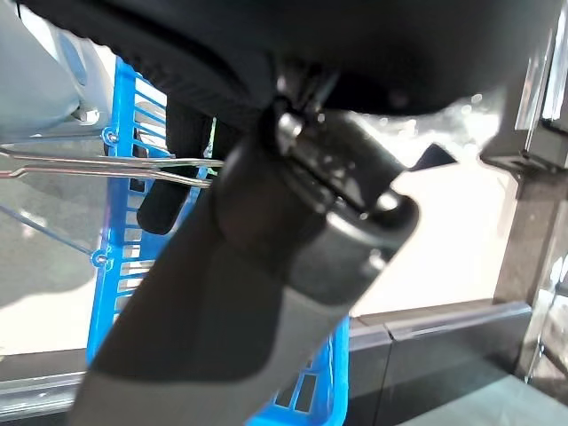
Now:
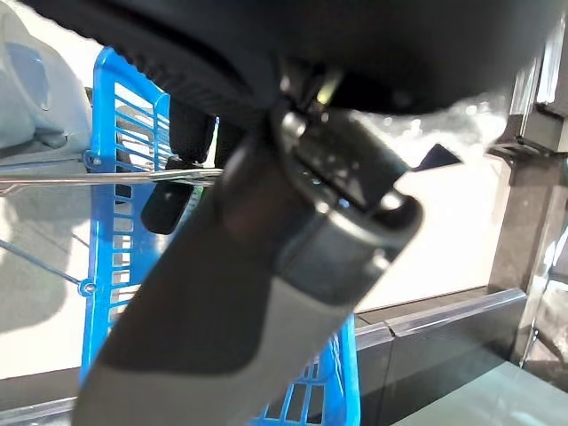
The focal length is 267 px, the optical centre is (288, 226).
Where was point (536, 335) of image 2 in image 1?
[542, 351]
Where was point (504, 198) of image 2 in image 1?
[510, 212]
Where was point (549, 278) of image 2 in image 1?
[556, 293]
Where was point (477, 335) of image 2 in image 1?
[480, 346]
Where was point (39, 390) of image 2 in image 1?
[52, 363]
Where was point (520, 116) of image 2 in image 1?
[525, 131]
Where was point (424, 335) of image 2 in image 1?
[424, 340]
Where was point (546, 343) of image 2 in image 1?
[552, 360]
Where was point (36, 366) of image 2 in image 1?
[51, 343]
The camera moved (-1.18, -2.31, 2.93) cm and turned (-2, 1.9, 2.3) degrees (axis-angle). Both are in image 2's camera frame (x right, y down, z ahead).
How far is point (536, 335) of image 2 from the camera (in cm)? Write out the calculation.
Same point in image 1: (542, 351)
Lens distortion: small
With the camera's turn undone = (542, 351) rotated by (2, -1.9, -2.3) degrees = (527, 327)
Shift in x = 527 - 536 = -9 px, too small to triangulate
Depth ≈ 118.5 cm
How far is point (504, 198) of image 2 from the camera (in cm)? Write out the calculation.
Same point in image 1: (510, 212)
Lens distortion: small
With the camera's turn undone = (510, 212) rotated by (2, -1.9, -2.3) degrees = (495, 195)
Shift in x = 495 - 504 = -9 px, too small to triangulate
Depth ≈ 113.7 cm
